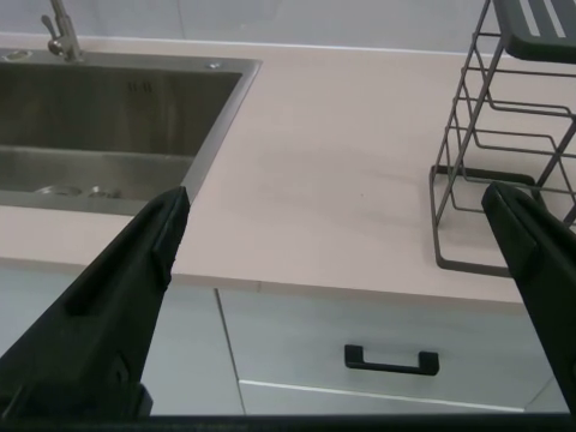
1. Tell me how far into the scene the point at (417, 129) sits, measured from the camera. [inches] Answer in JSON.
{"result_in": 19.8}
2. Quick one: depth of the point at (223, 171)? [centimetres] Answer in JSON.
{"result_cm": 43.5}
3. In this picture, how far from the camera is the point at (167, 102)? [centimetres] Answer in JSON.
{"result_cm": 68.7}
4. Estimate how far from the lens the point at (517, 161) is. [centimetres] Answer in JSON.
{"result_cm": 44.6}
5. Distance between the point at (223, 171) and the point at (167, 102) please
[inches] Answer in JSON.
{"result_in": 12.7}
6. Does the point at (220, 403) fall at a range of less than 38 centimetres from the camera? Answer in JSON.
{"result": false}
